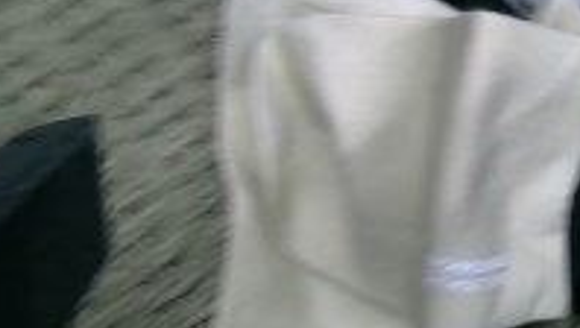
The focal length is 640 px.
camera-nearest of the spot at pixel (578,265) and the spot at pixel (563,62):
the spot at pixel (563,62)
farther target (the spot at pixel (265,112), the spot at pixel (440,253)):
the spot at pixel (265,112)
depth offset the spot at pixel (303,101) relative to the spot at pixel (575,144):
1.1 inches
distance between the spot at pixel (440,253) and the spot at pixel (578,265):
1.9 inches
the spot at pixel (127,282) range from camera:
7.8 inches
